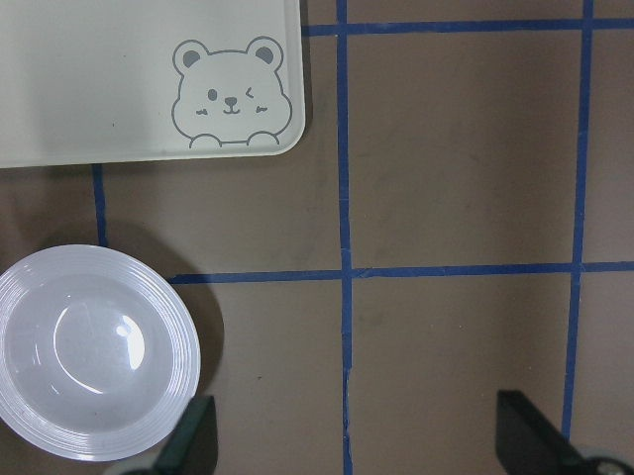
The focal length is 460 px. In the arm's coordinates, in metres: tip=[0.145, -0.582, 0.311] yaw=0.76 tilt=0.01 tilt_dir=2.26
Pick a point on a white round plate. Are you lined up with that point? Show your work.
White round plate: pixel (100, 351)
Going straight down, the gripper lands at: (331, 269)
Offset right in the picture: about -0.241 m
Offset up in the picture: about -0.082 m
Picture right, in the arm's axes = (cos(yaw), sin(yaw)) = (cos(0.76), sin(0.76)) = (0.725, 0.689)
Picture up, in the arm's axes = (-sin(yaw), cos(yaw)) = (-0.689, 0.725)
Move = offset right * picture right + offset up * picture up = -0.241 * (0.725, 0.689) + (-0.082) * (-0.689, 0.725) = (-0.118, -0.225) m
New position = tip + move = (0.145, -0.582) + (-0.118, -0.225) = (0.027, -0.807) m
Distance to move = sqrt((-0.118)^2 + (-0.225)^2) = 0.254 m
Lined up (within 0.02 m)? 0.254 >= 0.02, so no
